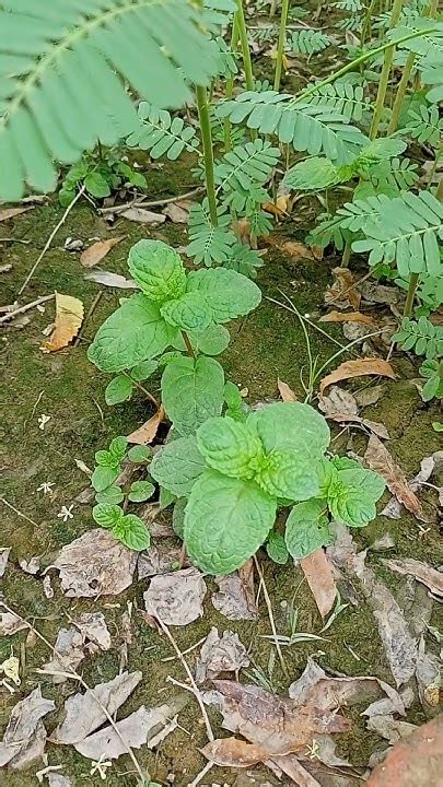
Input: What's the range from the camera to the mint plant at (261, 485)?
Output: 613 mm.
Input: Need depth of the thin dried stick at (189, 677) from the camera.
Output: 641 mm.
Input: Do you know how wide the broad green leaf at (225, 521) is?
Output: 43 mm.
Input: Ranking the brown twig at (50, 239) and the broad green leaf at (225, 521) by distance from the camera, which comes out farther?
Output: The brown twig.
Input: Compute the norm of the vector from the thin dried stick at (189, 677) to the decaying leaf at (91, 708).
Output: 54 mm.
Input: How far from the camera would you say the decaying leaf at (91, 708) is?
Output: 630 mm.
